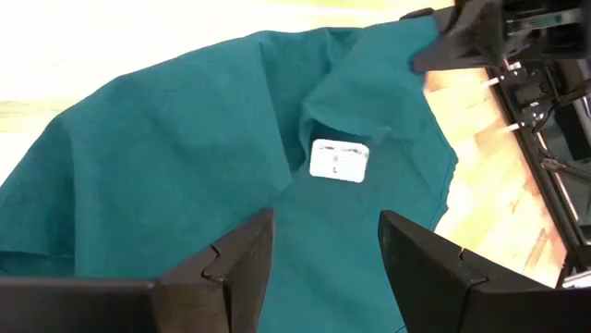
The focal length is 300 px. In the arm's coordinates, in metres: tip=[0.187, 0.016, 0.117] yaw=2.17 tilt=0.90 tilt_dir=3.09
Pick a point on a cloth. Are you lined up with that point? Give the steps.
Cloth: at (325, 242)
Going straight down, the gripper lands at: (199, 246)
Gap right in the image ~ 0.108 m
Gap up in the image ~ 0.007 m
Image right, in the arm's axes = (cos(yaw), sin(yaw)) = (cos(2.17), sin(2.17)) = (-0.564, 0.826)
Image up, in the arm's axes = (-sin(yaw), cos(yaw)) = (-0.826, -0.564)
Move = gap right * image right + gap up * image up = 0.108 * (-0.564, 0.826) + 0.007 * (-0.826, -0.564) = (-0.067, 0.085) m
Target = tip + move = (0.187, 0.016) + (-0.067, 0.085) = (0.120, 0.101) m
Distance to move = sqrt((-0.067)**2 + 0.085**2) = 0.108 m
Lined up (within 0.02 m)? 0.108 >= 0.02, so no
